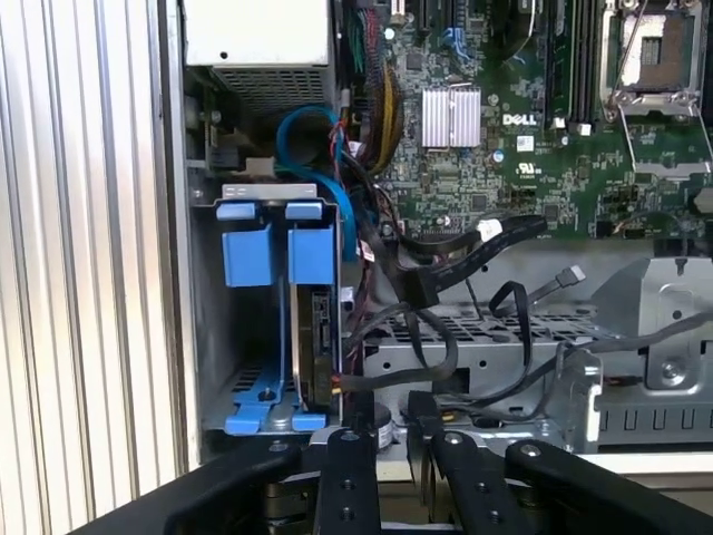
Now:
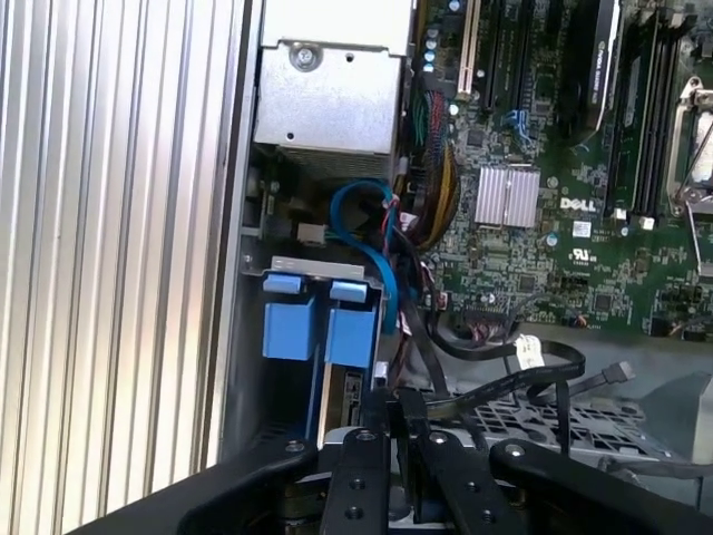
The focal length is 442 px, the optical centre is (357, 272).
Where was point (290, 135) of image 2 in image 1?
[223, 54]
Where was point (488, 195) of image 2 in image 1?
[433, 118]
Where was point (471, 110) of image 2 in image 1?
[407, 34]
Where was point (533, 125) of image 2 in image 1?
[469, 43]
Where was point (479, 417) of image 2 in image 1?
[448, 330]
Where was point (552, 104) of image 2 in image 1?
[485, 20]
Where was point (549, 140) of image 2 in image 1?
[487, 58]
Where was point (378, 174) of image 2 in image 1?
[320, 98]
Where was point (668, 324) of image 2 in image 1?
[611, 225]
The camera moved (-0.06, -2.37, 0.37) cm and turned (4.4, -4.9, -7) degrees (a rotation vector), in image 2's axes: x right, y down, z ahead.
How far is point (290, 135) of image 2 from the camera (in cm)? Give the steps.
Match in image 1: (223, 54)
Lens distortion: small
Without the rotation = (223, 54) rotated by (-4.4, 4.9, 7) degrees = (291, 87)
Disparity in y = 87 − 135 = -48 px
Pixels from centre = 87 − 272 = -185 px
Depth = (focal length × move down − pixels from centre × move ahead) / disparity = (442 × (-2.37) − (-185) × 0.37) / (-48) = (-1047.54 − (-68.45)) / (-48) = -979.09 / (-48) = 20.4 cm
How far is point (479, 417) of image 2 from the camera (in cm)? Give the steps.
Match in image 1: (448, 330)
Lens distortion: small
Without the rotation = (448, 330) rotated by (-4.4, 4.9, 7) degrees = (480, 380)
Disparity in y = 380 − 417 = -37 px
Pixels from centre = 380 − 272 = 108 px
Depth = (focal length × move down − pixels from centre × move ahead) / disparity = (442 × (-2.37) − 108 × 0.37) / (-37) = (-1047.54 − 39.96) / (-37) = -1087.5 / (-37) = 29.4 cm
